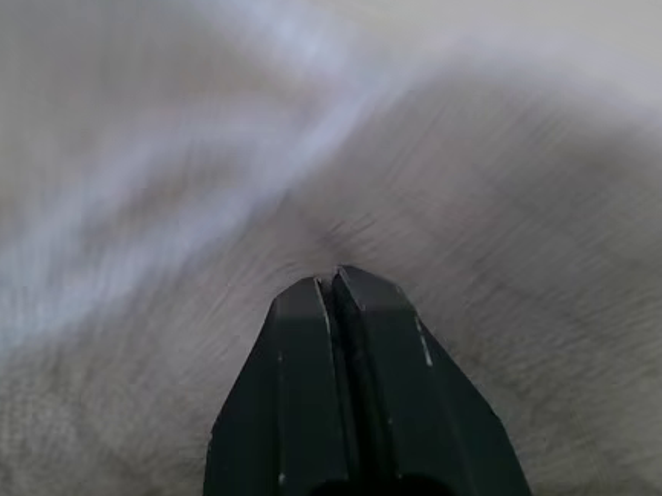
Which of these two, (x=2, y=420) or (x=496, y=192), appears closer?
(x=2, y=420)

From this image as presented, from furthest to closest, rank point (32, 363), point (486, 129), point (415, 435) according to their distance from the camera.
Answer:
1. point (486, 129)
2. point (32, 363)
3. point (415, 435)

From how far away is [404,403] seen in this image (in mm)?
63

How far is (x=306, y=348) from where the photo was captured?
0.07 metres

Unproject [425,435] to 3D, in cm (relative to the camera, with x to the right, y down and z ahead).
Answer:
(0.9, 1.9, 6.1)

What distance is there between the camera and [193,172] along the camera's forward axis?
10.9 centimetres

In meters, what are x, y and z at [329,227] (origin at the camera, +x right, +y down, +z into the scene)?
(0.000, -0.004, 0.106)

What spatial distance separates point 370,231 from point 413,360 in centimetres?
4.1

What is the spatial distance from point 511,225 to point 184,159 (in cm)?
5.9

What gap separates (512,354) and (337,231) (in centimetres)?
3.5

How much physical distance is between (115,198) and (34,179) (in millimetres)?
17

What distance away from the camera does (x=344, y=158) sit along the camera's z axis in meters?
0.11

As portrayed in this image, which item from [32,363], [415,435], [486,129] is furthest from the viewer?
[486,129]

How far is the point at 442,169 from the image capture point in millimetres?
111

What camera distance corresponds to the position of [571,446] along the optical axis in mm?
83

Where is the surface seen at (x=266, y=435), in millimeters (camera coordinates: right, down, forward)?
(-7, 19, 61)

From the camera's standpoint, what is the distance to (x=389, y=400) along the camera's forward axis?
63 mm

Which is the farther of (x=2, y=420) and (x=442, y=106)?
(x=442, y=106)

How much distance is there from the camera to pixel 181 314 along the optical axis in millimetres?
92

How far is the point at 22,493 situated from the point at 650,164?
11.2cm

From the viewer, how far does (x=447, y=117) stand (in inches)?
4.63
